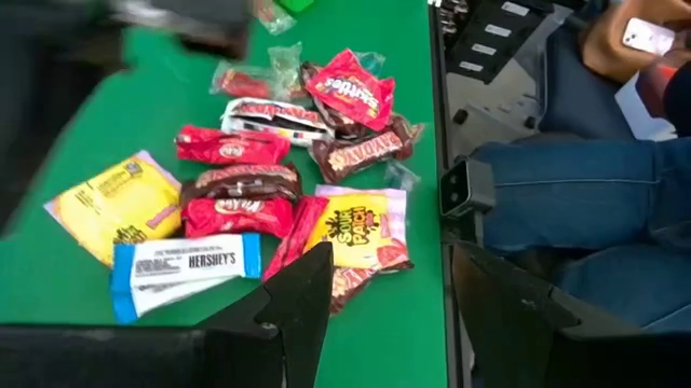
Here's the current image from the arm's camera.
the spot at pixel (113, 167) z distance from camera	27.3 centimetres.
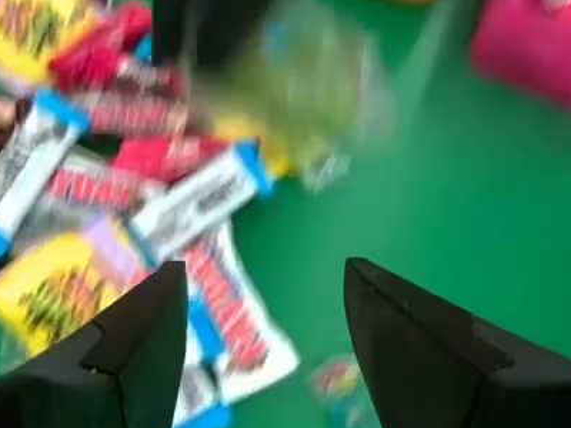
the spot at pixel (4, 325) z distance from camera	23.5 centimetres.
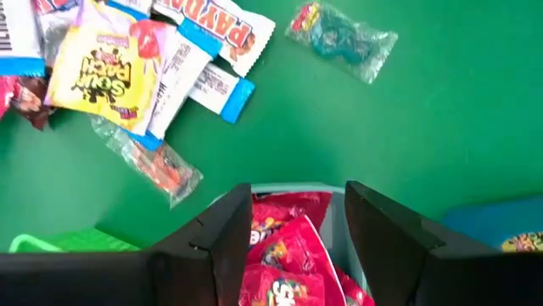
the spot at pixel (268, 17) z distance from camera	20.4 centimetres.
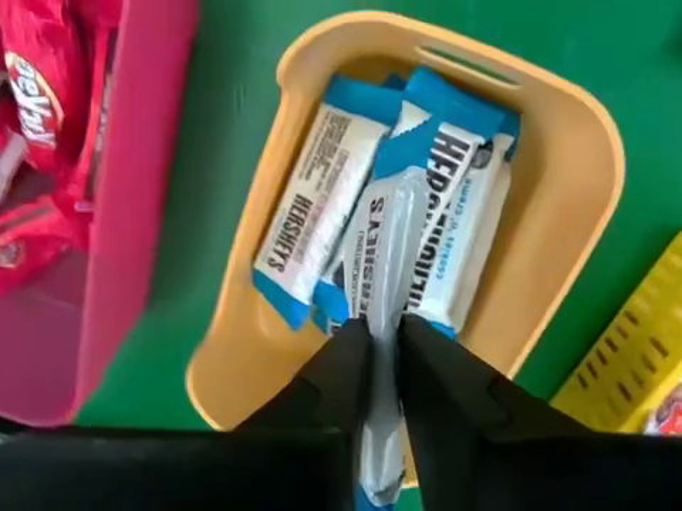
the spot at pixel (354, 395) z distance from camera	6.8 centimetres.
